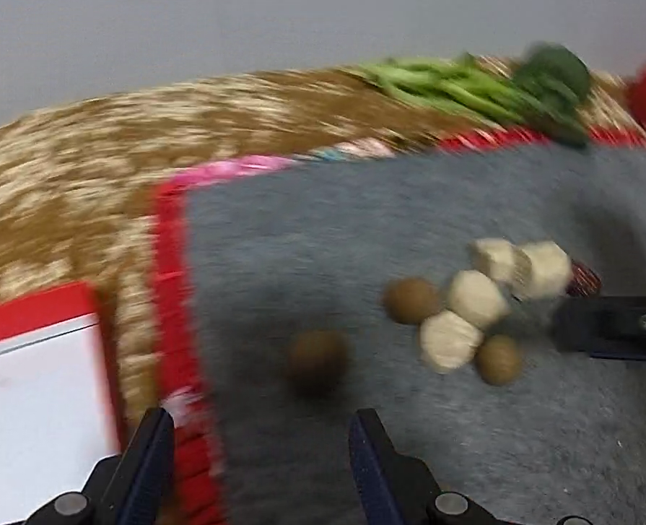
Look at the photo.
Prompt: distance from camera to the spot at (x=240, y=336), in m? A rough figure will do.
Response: The spot at (x=240, y=336) appears at a camera distance of 0.18 metres.

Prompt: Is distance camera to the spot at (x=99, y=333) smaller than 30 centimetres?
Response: Yes.

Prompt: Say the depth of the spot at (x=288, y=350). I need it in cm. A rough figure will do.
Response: Along the camera's viewing axis, the spot at (x=288, y=350) is 18 centimetres out.

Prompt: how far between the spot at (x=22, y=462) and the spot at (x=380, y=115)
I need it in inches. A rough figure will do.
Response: The real-world distance between the spot at (x=22, y=462) and the spot at (x=380, y=115) is approximately 12 inches.

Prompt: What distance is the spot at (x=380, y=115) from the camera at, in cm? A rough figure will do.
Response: The estimated depth of the spot at (x=380, y=115) from the camera is 30 centimetres.

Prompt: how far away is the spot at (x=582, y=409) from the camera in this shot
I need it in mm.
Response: The range from the camera to the spot at (x=582, y=409) is 178 millimetres.

